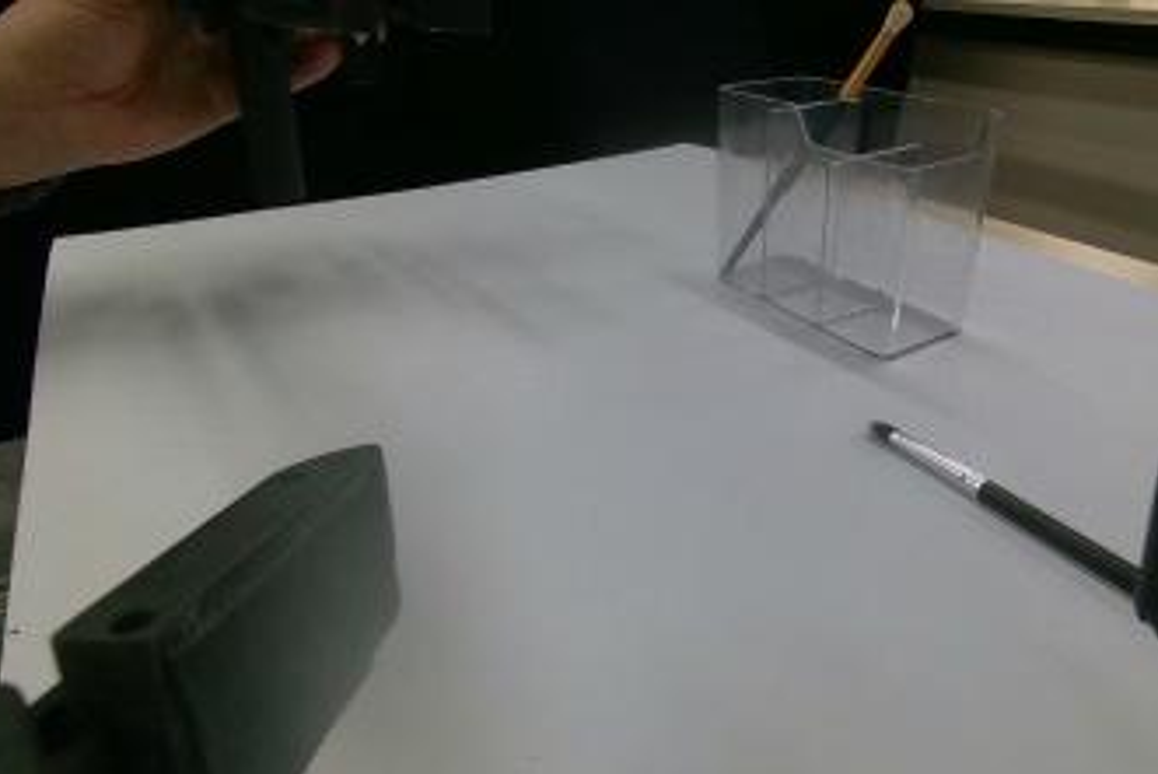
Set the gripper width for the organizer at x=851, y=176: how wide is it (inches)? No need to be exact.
about 5 in
